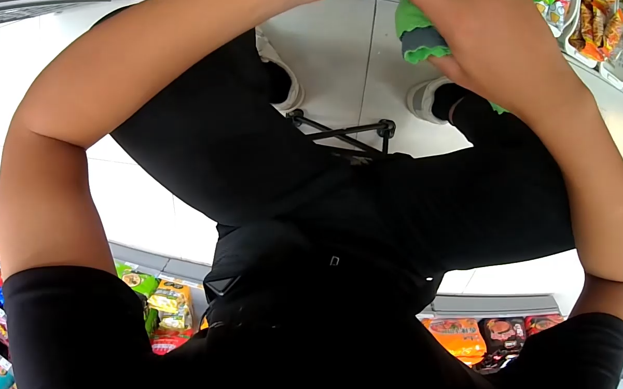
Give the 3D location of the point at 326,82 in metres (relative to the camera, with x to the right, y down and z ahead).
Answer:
(0.038, -0.259, 0.708)

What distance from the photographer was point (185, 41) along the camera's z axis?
0.595 ft

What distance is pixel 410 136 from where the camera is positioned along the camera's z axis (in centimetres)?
72.6

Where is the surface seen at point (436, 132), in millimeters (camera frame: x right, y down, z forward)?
(301, -144, 710)

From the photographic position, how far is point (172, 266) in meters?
0.99

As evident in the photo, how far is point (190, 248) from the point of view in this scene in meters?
1.10

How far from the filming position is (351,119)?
2.448ft

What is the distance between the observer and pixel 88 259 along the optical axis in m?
0.16

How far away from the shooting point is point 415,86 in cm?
66.9

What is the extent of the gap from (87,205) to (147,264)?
889mm

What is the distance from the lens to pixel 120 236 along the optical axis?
1.05 meters

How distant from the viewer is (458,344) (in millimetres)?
813

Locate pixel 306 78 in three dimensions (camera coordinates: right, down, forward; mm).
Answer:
(-9, -271, 711)
